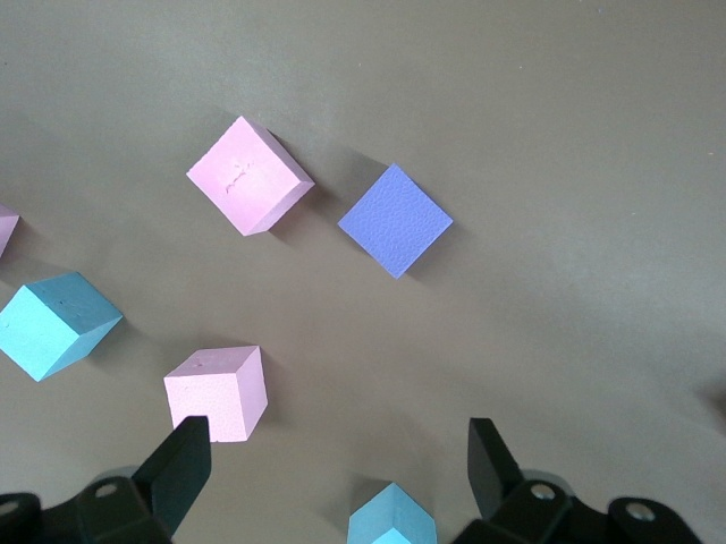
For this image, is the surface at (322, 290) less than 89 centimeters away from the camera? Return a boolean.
true
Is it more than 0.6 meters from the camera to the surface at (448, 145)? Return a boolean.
false
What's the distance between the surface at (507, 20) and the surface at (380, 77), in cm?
around 10.8 centimeters
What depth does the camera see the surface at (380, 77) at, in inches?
around 14.1 inches
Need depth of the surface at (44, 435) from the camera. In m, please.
around 0.442 meters
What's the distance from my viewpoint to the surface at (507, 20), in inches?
around 13.5 inches
